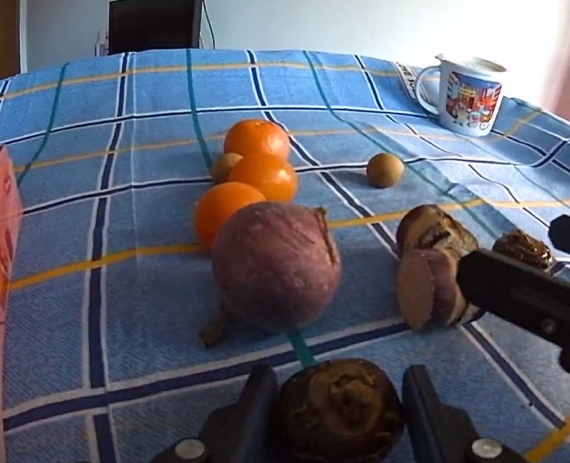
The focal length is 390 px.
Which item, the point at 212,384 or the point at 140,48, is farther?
the point at 140,48

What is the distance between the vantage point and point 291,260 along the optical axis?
0.123 metres

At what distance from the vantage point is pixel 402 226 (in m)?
0.187

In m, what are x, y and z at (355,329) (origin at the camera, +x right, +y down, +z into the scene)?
(0.028, 0.040, 0.150)

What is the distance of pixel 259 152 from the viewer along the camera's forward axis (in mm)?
253

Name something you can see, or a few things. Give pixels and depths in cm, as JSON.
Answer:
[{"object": "dark brown round fruit", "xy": [337, 424], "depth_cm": 9.1}, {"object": "blue checked cloth", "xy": [98, 239], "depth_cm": 19.1}, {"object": "purple round root", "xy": [277, 273], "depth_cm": 12.3}, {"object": "printed mug", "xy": [470, 97], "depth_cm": 41.9}]

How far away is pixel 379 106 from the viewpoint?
466mm

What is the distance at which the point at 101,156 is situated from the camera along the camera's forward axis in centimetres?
28.6

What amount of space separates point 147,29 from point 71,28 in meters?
1.464

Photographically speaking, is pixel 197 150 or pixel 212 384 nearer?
pixel 212 384

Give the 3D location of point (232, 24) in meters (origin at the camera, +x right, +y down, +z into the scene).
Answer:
(-0.257, -0.917, 1.522)

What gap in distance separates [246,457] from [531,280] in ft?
0.290

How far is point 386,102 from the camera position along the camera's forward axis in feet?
1.558

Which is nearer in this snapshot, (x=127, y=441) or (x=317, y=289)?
(x=127, y=441)

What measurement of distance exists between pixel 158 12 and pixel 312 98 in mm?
1526

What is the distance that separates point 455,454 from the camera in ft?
0.220

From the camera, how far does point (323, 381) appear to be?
0.327 ft
